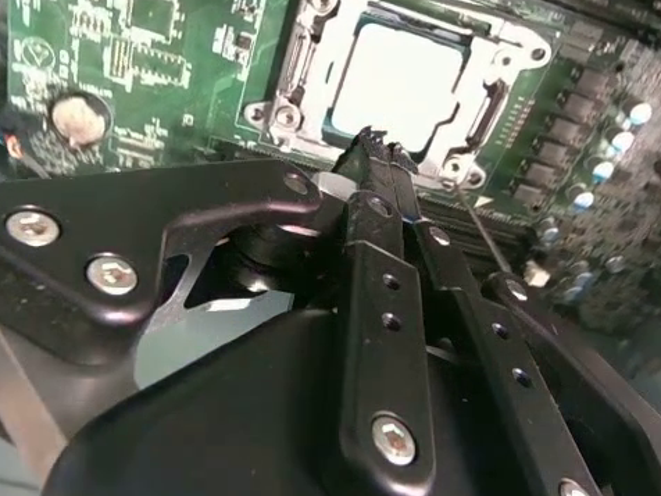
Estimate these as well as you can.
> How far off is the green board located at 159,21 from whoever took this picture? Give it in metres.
0.200 metres
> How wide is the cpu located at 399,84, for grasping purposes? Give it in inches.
1.7 inches
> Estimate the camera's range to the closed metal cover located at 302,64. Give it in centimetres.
20.2 centimetres
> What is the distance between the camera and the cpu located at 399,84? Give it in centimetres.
20.2 centimetres
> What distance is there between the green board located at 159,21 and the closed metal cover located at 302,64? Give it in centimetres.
5.5 centimetres
